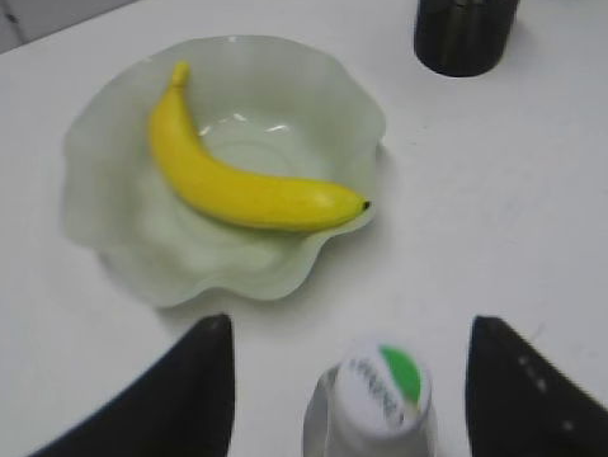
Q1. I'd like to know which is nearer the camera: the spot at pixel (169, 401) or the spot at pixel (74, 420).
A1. spot at pixel (169, 401)

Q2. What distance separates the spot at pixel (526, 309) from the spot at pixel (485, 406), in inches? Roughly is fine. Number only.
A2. 12

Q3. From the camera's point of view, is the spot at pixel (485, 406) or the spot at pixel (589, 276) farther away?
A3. spot at pixel (589, 276)

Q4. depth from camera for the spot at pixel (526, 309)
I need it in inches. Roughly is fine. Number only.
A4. 16

